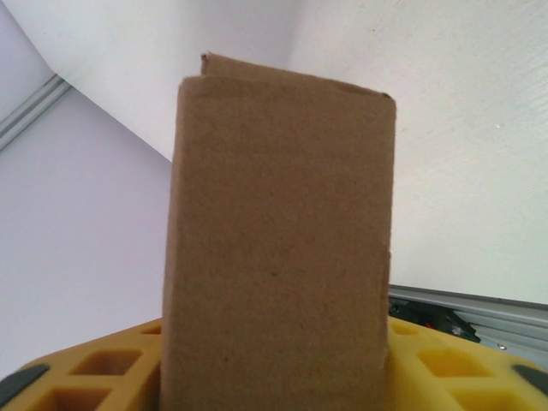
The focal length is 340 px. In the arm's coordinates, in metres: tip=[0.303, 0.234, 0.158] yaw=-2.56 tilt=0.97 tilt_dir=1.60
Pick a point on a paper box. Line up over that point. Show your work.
Paper box: pixel (278, 248)
Where the gripper would land: (493, 25)
Gap right in the picture ≈ -0.009 m
Gap up in the picture ≈ 0.041 m, after correcting for the viewing angle (in raw pixels, the point is below the landing spot)
Picture right, in the arm's axes = (cos(yaw), sin(yaw)) = (cos(-2.56), sin(-2.56)) = (-0.836, -0.549)
Picture up, in the arm's axes = (-sin(yaw), cos(yaw)) = (0.549, -0.836)
Move = gap right × picture right + gap up × picture up = -0.009 × (-0.836, -0.549) + 0.041 × (0.549, -0.836) = (0.030, -0.029) m
New position = tip + move = (0.303, 0.234) + (0.030, -0.029) = (0.333, 0.205) m
Distance to move = √(0.030² + (-0.029)²) = 0.042 m
Lined up before moving (within 0.02 m)? 0.042 ≥ 0.02, so no
